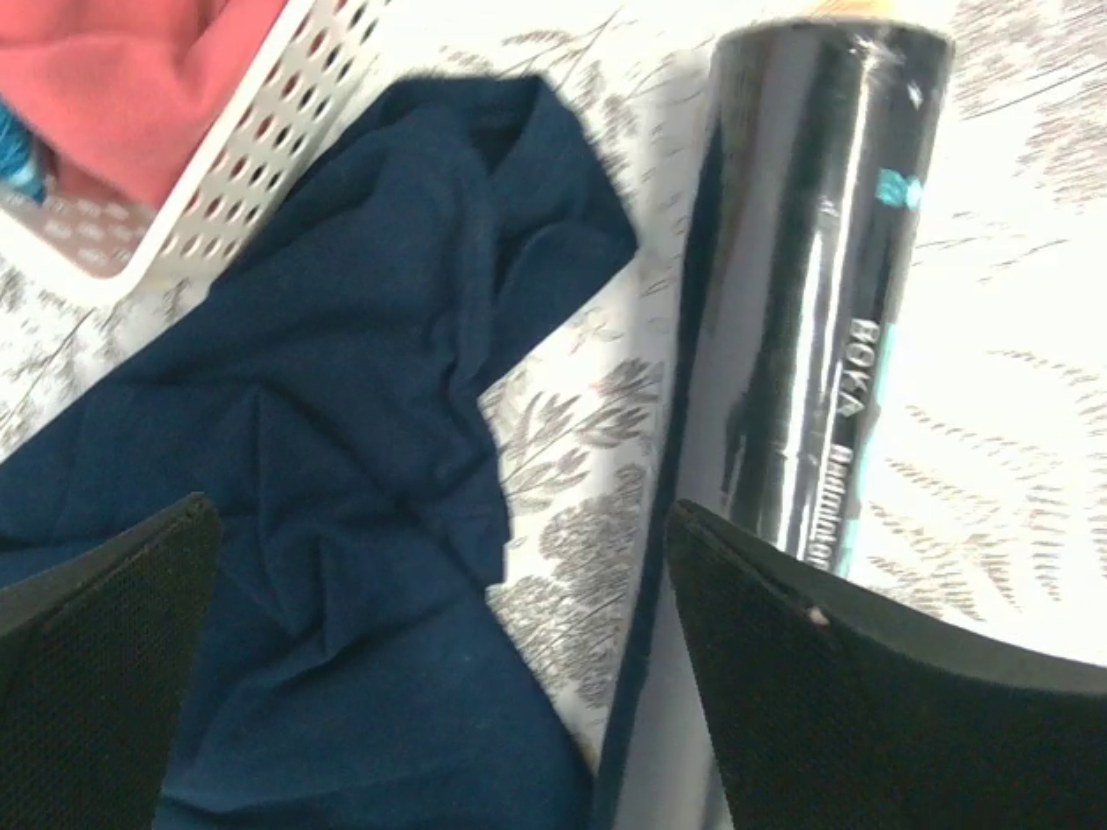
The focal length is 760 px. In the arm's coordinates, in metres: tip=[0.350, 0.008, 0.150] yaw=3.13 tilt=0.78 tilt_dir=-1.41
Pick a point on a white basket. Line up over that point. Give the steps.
White basket: at (96, 249)
Where the gripper would land: (511, 425)
Offset right in the image ≈ -0.121 m
Offset up in the image ≈ 0.060 m
Image right, in the arm's axes = (cos(yaw), sin(yaw)) = (cos(3.13), sin(3.13)) = (-1.000, 0.012)
Image up, in the arm's axes = (-sin(yaw), cos(yaw)) = (-0.012, -1.000)
Move = offset right × image right + offset up × image up = -0.121 × (-1.000, 0.012) + 0.060 × (-0.012, -1.000) = (0.120, -0.061) m
Goal = tip + move = (0.350, 0.008) + (0.120, -0.061) = (0.470, -0.053) m
Distance to move = √(0.120² + (-0.061)²) = 0.135 m
Lined up before moving (within 0.02 m)? 0.135 ≥ 0.02, so no
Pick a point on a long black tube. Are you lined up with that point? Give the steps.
Long black tube: at (827, 103)
Where the gripper would land: (511, 425)
Offset right in the image ≈ 0.090 m
Offset up in the image ≈ 0.096 m
Image right, in the arm's axes = (cos(yaw), sin(yaw)) = (cos(3.13), sin(3.13)) = (-1.000, 0.012)
Image up, in the arm's axes = (-sin(yaw), cos(yaw)) = (-0.012, -1.000)
Move = offset right × image right + offset up × image up = 0.090 × (-1.000, 0.012) + 0.096 × (-0.012, -1.000) = (-0.091, -0.095) m
Goal = tip + move = (0.350, 0.008) + (-0.091, -0.095) = (0.259, -0.087) m
Distance to move = √((-0.091)² + (-0.095)²) = 0.132 m
Lined up (within 0.02 m)? 0.132 ≥ 0.02, so no
